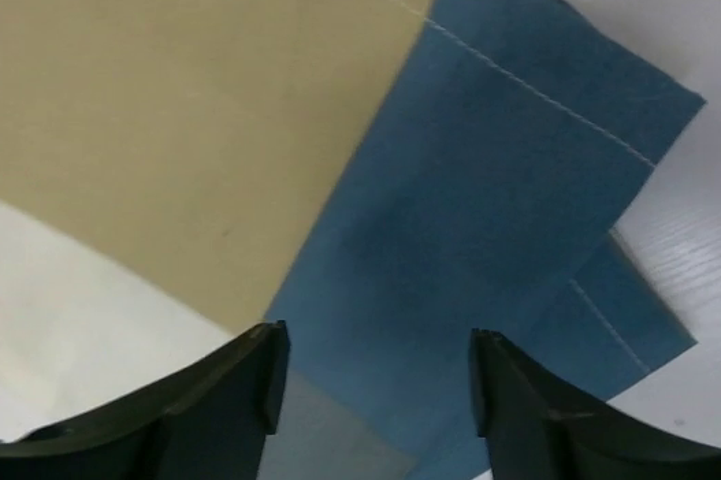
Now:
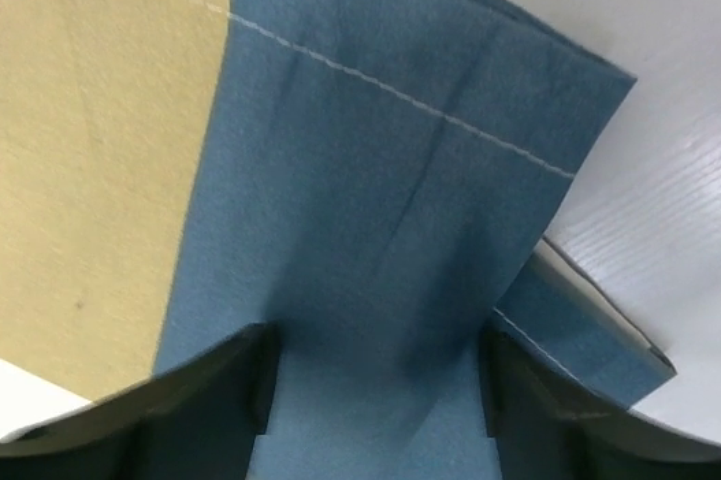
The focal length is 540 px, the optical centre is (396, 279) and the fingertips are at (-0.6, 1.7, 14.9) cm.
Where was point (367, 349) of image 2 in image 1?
[471, 292]
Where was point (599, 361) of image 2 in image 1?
[642, 328]
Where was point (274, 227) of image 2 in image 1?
[413, 183]
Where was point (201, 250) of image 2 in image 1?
[349, 196]
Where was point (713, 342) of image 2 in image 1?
out of view
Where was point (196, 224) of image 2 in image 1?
[351, 174]
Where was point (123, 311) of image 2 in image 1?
[264, 241]
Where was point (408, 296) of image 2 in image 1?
[512, 252]
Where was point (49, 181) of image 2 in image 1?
[238, 123]
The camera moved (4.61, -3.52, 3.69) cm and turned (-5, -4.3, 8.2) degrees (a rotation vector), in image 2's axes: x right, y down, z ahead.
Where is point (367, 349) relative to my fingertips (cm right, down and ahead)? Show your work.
Match in image 1: (471, 292)
Lens distortion: small
With the camera's turn undone = (471, 292) rotated by (5, 4.3, -8.2) degrees = (511, 231)
Disparity in x = 511 - 367 = 144 px
Pixels from centre = 511 - 396 = 115 px
Depth = (focal length · move right - pixels from centre · move ahead) / disparity = (540 · 4.61 - 115 · 3.69) / 144 = (2489.4 - 424.35) / 144 = 2065.05 / 144 = 14.3 cm
Right of the camera = (x - centre x) · depth / focal length = (367 - 396) · 14.3 / 540 = -0.8 cm
Down from the camera = (y - centre y) · depth / focal length = (349 - 279) · 14.3 / 540 = 1.9 cm
From the fingertips = (right, down, depth) - fingertips = (-0.8, 1.9, 14.3) - (-0.6, 1.7, 14.9) = (-0.2, 0.2, -0.6) cm
Between the fingers? yes
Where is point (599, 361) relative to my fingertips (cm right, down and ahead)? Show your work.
Match in image 1: (642, 328)
Lens distortion: small
With the camera's turn undone = (642, 328) rotated by (5, 4.3, -8.2) degrees = (694, 242)
Disparity in y = 242 - 361 = -119 px
Pixels from centre = 242 - 279 = -37 px
Depth = (focal length · move down - pixels from centre · move ahead) / disparity = (540 · (-3.52) - (-37) · 3.69) / (-119) = (-1900.8 - (-136.53)) / (-119) = -1764.27 / (-119) = 14.8 cm
Right of the camera = (x - centre x) · depth / focal length = (599 - 396) · 14.8 / 540 = 5.6 cm
Down from the camera = (y - centre y) · depth / focal length = (361 - 279) · 14.8 / 540 = 2.2 cm
From the fingertips = (right, down, depth) - fingertips = (5.6, 2.2, 14.8) - (-0.6, 1.7, 14.9) = (6.2, 0.5, -0.1) cm
Between the fingers? no
